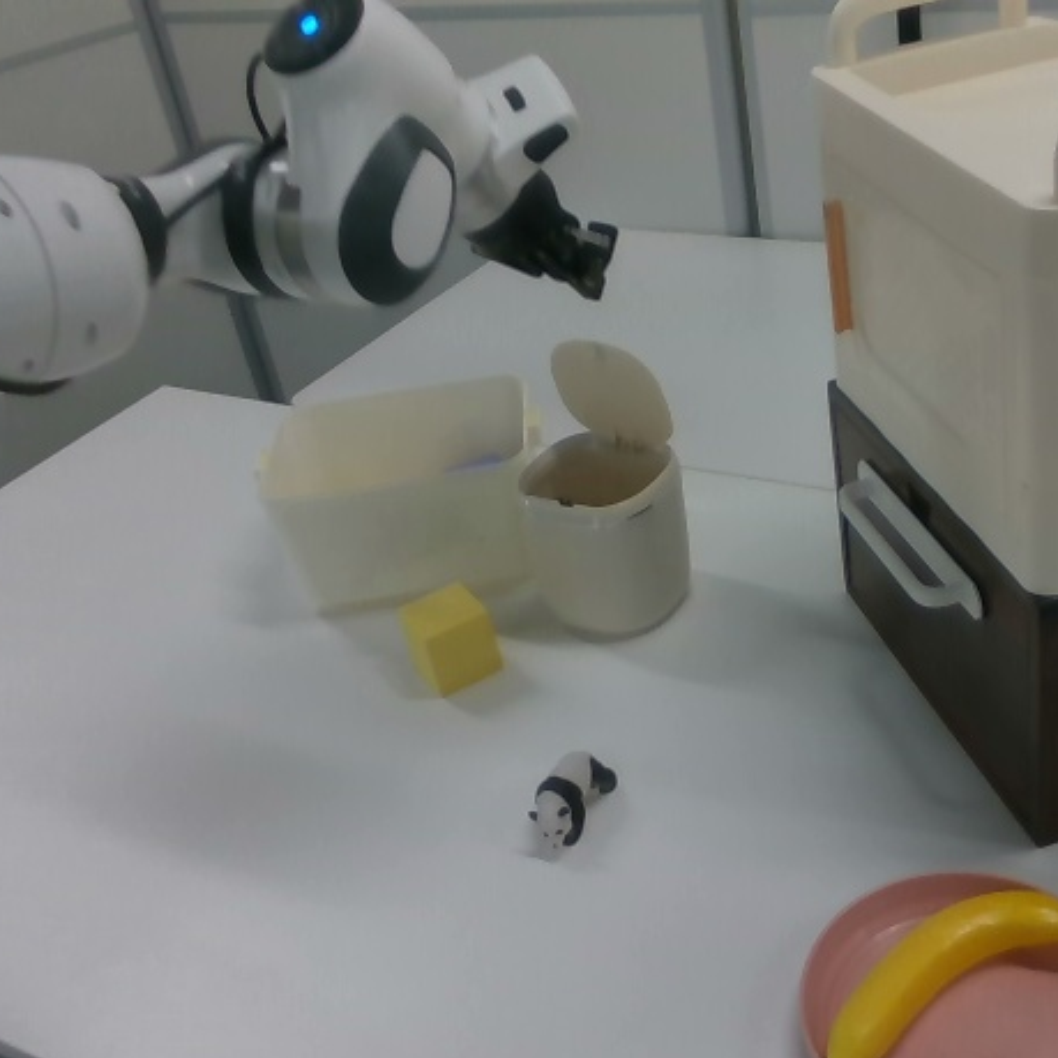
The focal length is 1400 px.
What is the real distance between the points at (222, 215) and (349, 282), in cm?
9.5
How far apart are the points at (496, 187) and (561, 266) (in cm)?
13.2
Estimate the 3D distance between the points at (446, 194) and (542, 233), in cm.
14.7
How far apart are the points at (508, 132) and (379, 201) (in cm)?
13.9
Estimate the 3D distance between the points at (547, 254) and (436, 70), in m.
0.199
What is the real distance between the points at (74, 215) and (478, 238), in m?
0.379
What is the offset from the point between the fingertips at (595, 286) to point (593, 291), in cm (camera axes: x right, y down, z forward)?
-0.1, 0.6, -1.4
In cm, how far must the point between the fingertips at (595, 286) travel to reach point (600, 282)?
2.1
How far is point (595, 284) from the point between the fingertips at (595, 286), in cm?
2.4
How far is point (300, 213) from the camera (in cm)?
83.4
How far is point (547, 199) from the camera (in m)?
1.000
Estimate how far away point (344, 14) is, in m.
0.826
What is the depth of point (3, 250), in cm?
61.5
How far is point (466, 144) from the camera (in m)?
0.905
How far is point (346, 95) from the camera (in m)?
0.817
